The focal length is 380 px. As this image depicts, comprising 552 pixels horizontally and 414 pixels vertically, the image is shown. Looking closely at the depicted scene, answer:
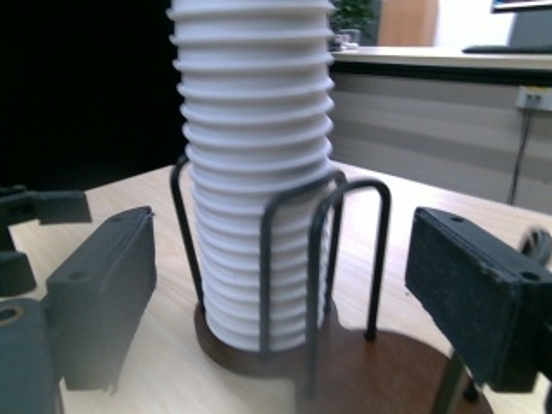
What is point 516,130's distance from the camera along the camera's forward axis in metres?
1.335

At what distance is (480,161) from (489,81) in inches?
20.13

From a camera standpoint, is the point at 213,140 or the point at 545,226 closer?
the point at 213,140

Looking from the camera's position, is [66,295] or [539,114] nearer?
[66,295]

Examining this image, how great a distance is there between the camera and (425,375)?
0.761 ft

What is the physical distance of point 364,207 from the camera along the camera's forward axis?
470mm

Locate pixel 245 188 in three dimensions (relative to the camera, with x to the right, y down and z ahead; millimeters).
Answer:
(-16, -10, 197)

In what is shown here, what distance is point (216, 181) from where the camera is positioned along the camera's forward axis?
204mm

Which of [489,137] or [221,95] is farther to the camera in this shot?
[489,137]

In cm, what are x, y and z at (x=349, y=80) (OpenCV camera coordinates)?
(31.8, -55.8, 167.5)

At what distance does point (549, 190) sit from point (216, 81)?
1.489 metres

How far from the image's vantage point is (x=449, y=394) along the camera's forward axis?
147 millimetres

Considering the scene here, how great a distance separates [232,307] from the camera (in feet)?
0.775

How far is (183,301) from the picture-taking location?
0.309 meters

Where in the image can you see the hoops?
(332, 250)

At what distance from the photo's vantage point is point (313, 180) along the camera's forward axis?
20.8cm

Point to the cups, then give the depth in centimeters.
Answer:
(254, 163), 19.3 centimeters

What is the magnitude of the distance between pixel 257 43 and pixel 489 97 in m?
1.443

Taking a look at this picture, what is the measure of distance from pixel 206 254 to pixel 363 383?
0.122 meters
